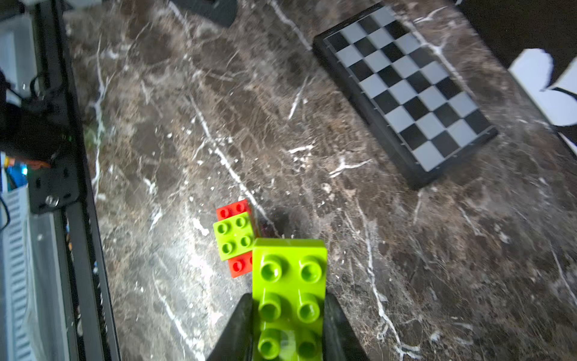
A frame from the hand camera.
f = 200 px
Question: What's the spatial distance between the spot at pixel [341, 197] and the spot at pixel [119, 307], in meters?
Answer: Around 0.335 m.

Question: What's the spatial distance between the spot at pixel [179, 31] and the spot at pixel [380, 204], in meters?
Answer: Around 0.456 m.

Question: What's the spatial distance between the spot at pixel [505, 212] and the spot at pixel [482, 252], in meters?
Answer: Around 0.070 m.

